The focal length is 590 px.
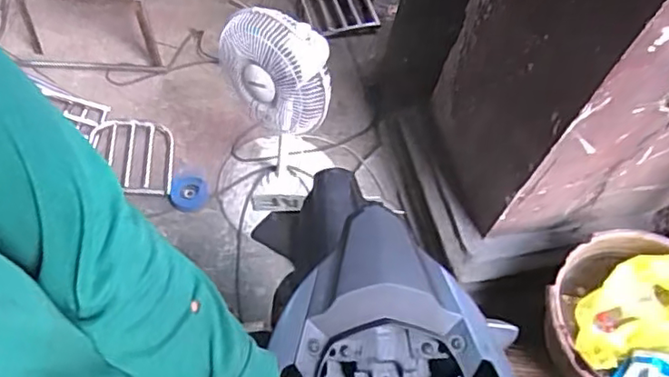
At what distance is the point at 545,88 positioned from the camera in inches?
42.31

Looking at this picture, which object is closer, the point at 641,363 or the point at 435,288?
the point at 435,288

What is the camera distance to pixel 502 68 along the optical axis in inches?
47.26

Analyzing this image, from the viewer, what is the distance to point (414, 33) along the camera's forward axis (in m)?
1.604

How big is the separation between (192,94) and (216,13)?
1.198 ft

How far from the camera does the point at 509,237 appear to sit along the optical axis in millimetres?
1444

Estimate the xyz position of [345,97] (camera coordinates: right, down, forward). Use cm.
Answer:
(2.8, -27.1, 173.6)

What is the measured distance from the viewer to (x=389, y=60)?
172.5 centimetres

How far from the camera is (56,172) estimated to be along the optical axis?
36.0 centimetres

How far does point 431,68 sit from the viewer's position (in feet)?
5.218

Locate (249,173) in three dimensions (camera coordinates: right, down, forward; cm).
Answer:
(-23.9, -4.3, 161.8)

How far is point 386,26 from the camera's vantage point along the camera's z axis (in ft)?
6.391

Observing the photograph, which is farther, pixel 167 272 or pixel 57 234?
pixel 167 272

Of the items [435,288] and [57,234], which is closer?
[57,234]

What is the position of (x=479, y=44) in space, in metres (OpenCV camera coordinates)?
(0.310, -0.315, 1.285)

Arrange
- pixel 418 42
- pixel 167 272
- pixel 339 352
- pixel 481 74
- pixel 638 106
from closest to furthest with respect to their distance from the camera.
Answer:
1. pixel 167 272
2. pixel 339 352
3. pixel 638 106
4. pixel 481 74
5. pixel 418 42

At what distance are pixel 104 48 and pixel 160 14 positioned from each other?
0.753 feet

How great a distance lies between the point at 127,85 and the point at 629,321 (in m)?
1.445

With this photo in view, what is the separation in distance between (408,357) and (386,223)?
127 millimetres

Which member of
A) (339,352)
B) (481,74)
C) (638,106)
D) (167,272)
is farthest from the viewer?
(481,74)

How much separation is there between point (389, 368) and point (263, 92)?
0.661 metres

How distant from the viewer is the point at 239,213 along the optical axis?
158.4 centimetres

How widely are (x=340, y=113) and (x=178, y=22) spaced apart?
0.674m
